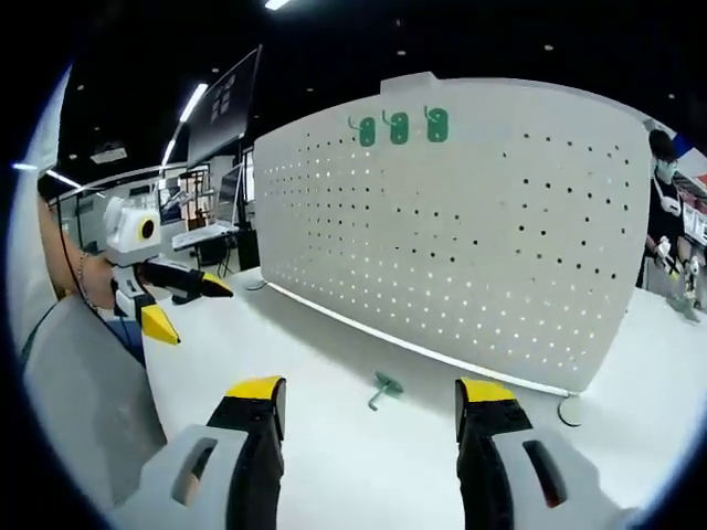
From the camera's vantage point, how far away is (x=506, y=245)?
0.226 meters

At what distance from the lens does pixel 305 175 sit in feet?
1.252

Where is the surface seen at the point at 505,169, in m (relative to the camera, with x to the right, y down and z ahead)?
(0.149, -0.110, 0.202)

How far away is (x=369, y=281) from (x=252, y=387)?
0.930ft

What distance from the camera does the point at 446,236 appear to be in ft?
0.877

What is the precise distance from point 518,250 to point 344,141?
28.2 cm

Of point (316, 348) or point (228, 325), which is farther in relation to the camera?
point (228, 325)

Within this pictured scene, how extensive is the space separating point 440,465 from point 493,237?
0.813ft

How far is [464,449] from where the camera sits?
0.060 meters

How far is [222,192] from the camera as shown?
88.1cm

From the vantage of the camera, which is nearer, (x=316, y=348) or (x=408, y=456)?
(x=408, y=456)

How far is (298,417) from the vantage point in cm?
21.9

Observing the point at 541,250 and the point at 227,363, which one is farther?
the point at 227,363

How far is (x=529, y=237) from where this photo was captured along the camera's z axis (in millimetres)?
207

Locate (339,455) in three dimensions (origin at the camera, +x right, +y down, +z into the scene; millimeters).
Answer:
(-26, 182, 177)

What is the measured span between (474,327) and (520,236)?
0.129m

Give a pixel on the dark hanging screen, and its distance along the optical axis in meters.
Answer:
[227,105], 0.554 meters

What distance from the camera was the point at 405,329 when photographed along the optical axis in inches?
13.51
